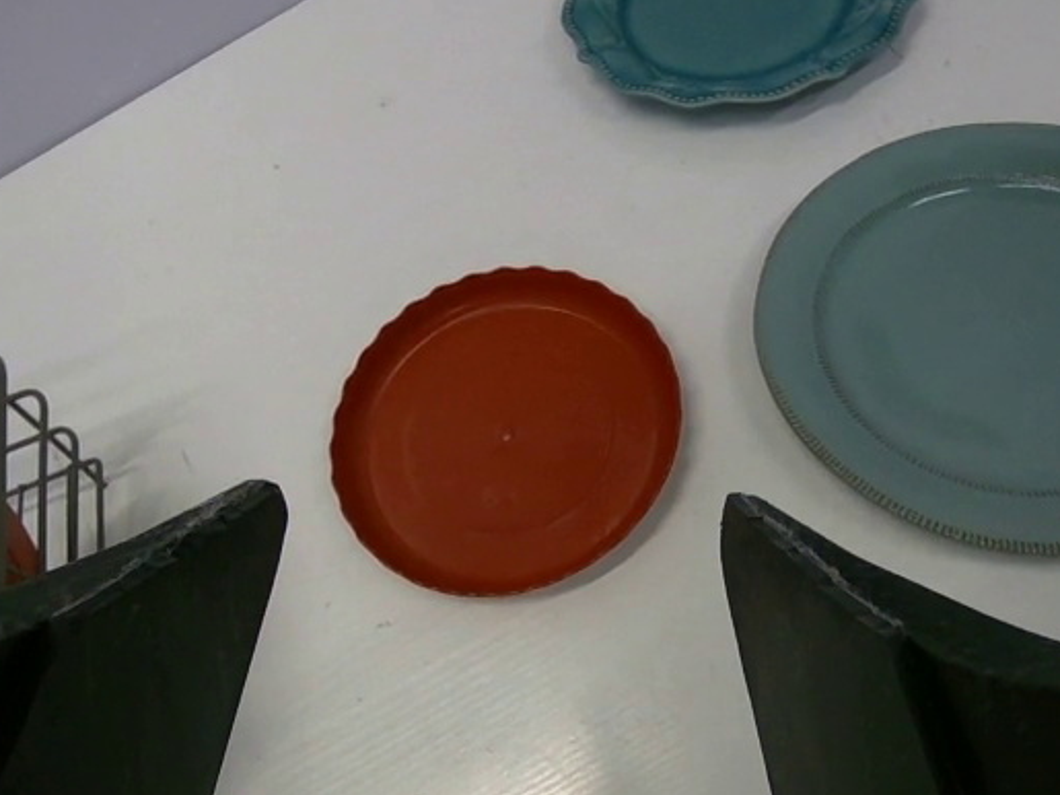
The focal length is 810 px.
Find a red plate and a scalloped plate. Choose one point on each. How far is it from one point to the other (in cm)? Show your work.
Red plate: pixel (509, 419), depth ≈ 40.6 cm
Scalloped plate: pixel (696, 9), depth ≈ 49.8 cm
Gap across the image ≈ 27.8 cm
Depth gap = 49.8 - 40.6 = 9.2 cm
Total distance = √(gap across the image² + depth gap²) = √(27.8² + 9.2²) = 29.3 cm
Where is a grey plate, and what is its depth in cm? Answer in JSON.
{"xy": [970, 318], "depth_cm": 37.3}
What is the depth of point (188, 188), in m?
0.538
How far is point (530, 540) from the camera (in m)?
0.375
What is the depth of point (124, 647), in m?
0.095
